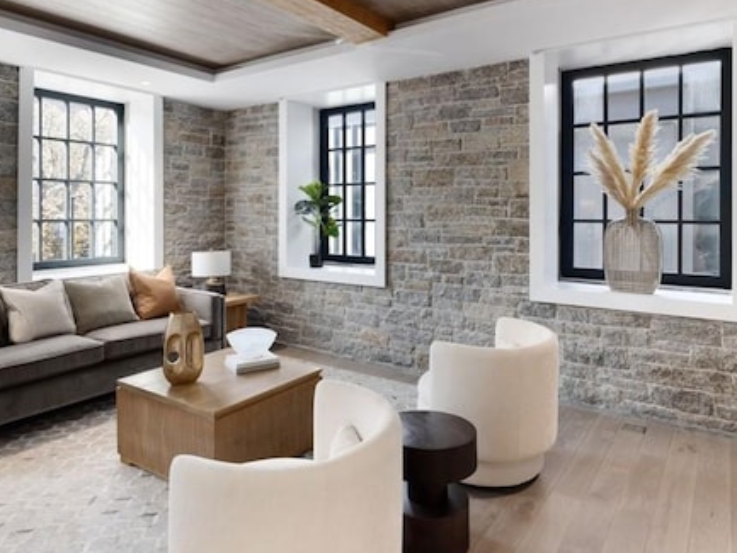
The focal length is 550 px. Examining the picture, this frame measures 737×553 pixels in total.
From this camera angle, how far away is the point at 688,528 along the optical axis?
2.44 m

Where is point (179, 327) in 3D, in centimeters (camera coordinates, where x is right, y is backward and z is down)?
(-98, -281, 26)

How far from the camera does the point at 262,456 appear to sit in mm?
2863

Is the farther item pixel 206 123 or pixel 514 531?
pixel 206 123

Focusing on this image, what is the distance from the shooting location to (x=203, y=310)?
15.4 ft

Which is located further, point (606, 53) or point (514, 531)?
point (606, 53)

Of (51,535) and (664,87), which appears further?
(664,87)

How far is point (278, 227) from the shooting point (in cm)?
566

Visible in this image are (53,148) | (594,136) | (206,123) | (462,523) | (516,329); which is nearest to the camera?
(462,523)

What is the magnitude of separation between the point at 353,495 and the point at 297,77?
159 inches

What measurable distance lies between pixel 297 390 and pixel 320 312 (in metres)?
2.36

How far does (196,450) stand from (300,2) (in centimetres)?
245

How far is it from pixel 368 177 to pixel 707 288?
9.86ft

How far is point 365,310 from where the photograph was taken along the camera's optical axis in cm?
509

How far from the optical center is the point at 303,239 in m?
5.79

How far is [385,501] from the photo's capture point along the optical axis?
150 cm

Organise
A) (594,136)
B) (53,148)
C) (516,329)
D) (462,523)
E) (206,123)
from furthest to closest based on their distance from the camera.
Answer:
(206,123)
(53,148)
(594,136)
(516,329)
(462,523)

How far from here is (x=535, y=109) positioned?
4.04m

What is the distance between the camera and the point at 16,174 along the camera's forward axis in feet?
13.9

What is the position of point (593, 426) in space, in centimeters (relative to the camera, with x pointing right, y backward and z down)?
(144, -364, 96)

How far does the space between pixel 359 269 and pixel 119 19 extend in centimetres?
294

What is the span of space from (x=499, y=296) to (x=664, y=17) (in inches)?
82.2

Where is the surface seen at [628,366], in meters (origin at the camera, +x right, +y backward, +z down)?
(1.76, -3.83, 0.61)
